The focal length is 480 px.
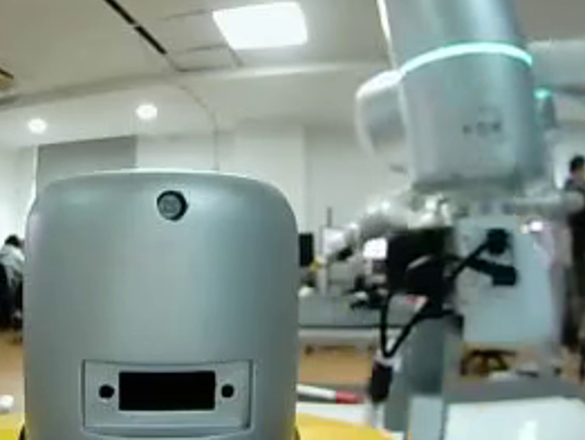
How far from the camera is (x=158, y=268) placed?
0.072m

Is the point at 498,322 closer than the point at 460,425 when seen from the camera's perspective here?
Yes

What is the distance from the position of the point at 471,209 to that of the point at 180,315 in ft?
0.806

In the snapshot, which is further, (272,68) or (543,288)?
(272,68)

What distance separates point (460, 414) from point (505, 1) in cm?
54.5

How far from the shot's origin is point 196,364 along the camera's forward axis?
0.237 ft

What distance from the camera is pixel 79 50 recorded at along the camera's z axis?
3357 mm

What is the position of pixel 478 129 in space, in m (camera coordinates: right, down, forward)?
(0.111, -0.051, 0.259)

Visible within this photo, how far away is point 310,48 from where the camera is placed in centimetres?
377.0

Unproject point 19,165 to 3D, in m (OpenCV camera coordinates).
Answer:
(-3.453, -0.717, 5.311)

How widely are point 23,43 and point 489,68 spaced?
12.266 feet

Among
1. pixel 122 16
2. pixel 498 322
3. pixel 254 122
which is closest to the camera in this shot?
pixel 498 322

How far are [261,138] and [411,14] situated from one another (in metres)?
4.907

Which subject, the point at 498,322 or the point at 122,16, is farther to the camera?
the point at 122,16

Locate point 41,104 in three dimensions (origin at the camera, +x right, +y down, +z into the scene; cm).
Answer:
(-243.6, -116.9, 412.4)

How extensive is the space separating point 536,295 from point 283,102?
4682 mm

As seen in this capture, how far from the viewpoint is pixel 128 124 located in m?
4.983

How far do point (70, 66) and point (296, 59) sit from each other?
1.984 m

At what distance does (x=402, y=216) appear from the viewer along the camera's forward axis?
1644 mm

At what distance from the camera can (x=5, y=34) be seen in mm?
2850

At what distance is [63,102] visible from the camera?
4.139 m

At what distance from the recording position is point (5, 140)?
4.929m

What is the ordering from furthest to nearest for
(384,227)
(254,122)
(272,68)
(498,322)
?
1. (254,122)
2. (272,68)
3. (384,227)
4. (498,322)
